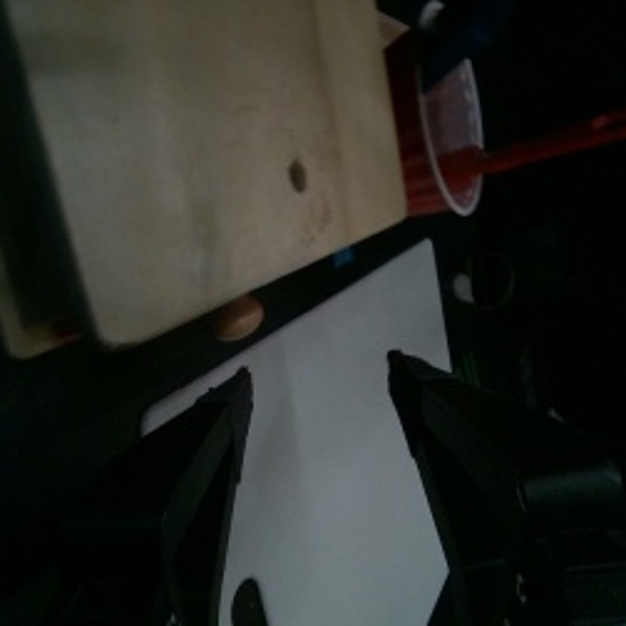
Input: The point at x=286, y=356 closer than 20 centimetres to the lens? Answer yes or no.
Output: no
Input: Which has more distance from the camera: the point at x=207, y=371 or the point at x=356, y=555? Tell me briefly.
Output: The point at x=356, y=555 is farther.
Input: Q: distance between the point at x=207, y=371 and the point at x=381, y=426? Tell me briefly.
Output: Best guess: 18.8 centimetres.
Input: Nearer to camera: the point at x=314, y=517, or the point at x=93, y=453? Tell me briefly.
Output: That's the point at x=93, y=453.
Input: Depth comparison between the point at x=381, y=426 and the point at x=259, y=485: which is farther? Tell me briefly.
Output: The point at x=381, y=426.
